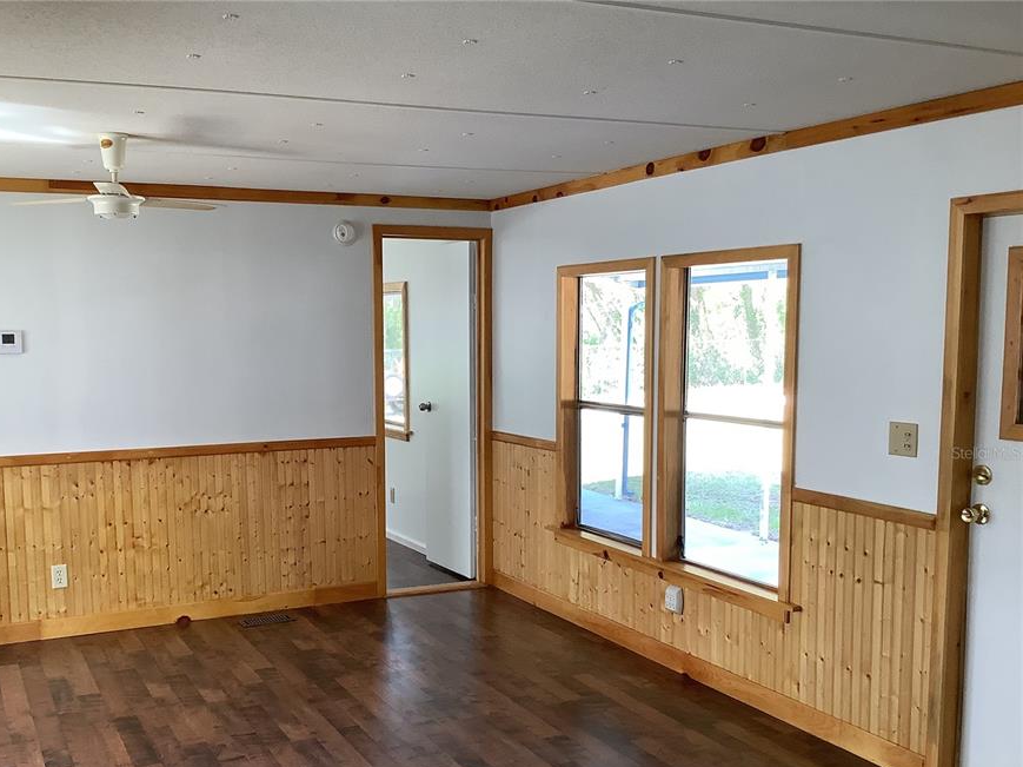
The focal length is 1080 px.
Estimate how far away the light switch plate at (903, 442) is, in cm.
364.9
